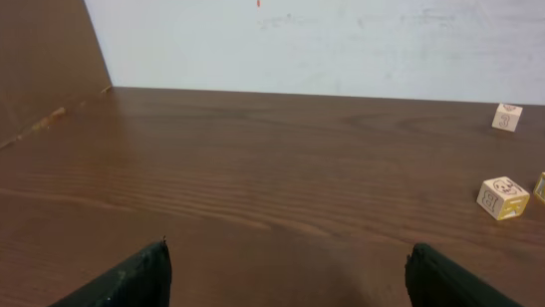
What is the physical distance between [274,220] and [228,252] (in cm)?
5.9

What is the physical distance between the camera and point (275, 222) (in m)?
0.343

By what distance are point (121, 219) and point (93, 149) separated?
0.625 feet

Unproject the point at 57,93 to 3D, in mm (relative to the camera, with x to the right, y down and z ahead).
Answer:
(-393, -111, 606)

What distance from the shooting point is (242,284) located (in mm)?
284

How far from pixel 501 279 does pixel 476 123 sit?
296mm

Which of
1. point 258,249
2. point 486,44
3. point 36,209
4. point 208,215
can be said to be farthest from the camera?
point 486,44

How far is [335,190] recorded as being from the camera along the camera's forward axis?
37.7 centimetres

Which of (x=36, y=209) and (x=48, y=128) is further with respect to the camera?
(x=48, y=128)

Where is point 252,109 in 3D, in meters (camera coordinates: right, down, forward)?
(-0.035, -0.080, 0.584)

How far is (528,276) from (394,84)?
14.88 inches

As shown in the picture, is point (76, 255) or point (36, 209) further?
point (36, 209)

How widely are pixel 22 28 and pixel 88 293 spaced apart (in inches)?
25.21

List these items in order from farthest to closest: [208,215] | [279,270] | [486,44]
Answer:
[486,44], [208,215], [279,270]

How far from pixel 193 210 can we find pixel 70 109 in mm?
429

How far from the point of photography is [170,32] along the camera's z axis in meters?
0.626

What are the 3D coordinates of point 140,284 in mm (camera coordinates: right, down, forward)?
(-32, 32, 82)

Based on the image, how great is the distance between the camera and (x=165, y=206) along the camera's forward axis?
0.378 metres

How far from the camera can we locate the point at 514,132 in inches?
17.85

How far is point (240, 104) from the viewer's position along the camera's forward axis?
0.605 meters

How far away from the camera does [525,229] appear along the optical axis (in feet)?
1.001

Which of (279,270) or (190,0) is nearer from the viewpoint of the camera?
(279,270)

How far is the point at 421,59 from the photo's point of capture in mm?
529
